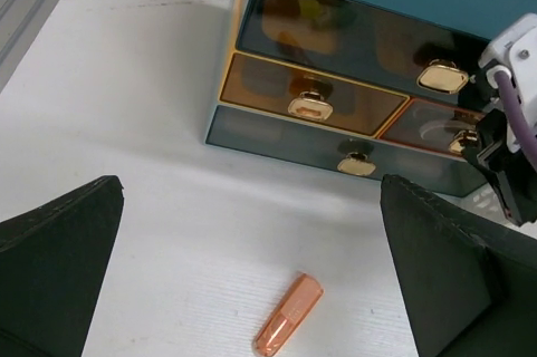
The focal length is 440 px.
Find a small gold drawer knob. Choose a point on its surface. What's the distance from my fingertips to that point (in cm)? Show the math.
Where the fingertips would meet: pixel (248, 184), depth ≈ 14.9 cm
Small gold drawer knob: pixel (357, 164), depth ≈ 46.1 cm
Forward = object depth − fingertip depth = 46.1 − 14.9 = 31.2 cm
Right of the fingertips ≈ 10.3 cm
Down from the fingertips ≈ 1.3 cm
Total distance = √(forward² + right² + down²) = √(31.2² + 10.3² + 1.3²) = 32.9 cm
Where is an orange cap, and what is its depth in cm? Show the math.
Location: (305, 291)
Opposite edges: (260, 355), (314, 279)
Size in the image = √((314 − 260)² + (355 − 279)²) = 93 px
True size ≈ 8.5 cm
Distance = focal length × true size / size in the image = 440 × 8.5 / 93 = 40.2 cm
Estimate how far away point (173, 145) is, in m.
0.469
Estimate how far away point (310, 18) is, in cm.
32.1
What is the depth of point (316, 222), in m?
0.469
